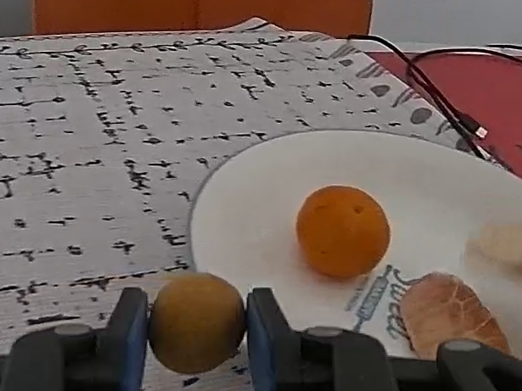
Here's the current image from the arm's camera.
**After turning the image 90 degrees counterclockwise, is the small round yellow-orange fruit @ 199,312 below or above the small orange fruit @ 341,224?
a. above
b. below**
b

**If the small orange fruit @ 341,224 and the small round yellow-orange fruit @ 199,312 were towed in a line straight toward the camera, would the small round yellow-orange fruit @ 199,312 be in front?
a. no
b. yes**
b

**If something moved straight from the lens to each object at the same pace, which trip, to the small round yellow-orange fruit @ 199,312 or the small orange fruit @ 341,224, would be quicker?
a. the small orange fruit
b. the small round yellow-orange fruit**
b

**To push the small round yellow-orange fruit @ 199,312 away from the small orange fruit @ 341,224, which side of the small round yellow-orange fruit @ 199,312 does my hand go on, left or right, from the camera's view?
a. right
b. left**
a

